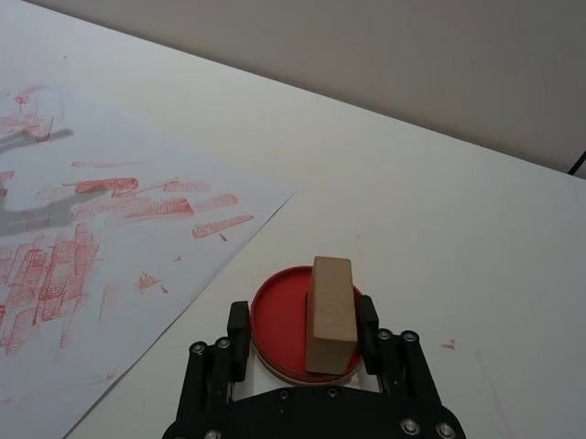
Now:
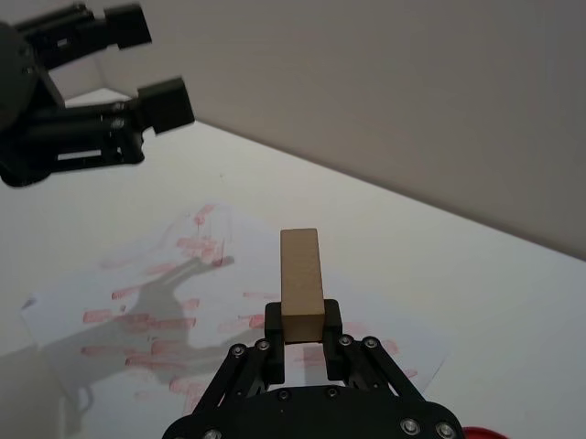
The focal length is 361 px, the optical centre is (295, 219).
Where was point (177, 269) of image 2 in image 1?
out of view
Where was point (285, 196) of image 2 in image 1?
[133, 77]
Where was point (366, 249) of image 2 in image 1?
[218, 121]
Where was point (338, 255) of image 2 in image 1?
[186, 127]
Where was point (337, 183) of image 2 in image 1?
[194, 67]
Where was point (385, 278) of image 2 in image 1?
[234, 144]
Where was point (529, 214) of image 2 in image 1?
[377, 87]
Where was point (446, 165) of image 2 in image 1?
[301, 41]
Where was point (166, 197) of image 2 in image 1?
out of view
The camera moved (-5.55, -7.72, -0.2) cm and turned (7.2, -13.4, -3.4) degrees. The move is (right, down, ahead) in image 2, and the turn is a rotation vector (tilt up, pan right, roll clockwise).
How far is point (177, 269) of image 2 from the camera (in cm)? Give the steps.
In image 1: out of view, so can't triangulate
Depth: about 33.2 cm
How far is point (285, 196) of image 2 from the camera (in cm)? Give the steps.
In image 1: (133, 77)
Lens distortion: small
With the camera's turn undone = (133, 77) rotated by (-7.2, 13.4, 3.4) degrees = (237, 129)
Disparity in y = 129 - 196 = -67 px
Pixels from centre = 129 - 219 = -90 px
Depth = (focal length * move down - pixels from centre * move ahead) / disparity = (361 * (-7.72) - (-90) * (-0.2)) / (-67) = (-2786.92 - 18) / (-67) = -2804.92 / (-67) = 41.9 cm
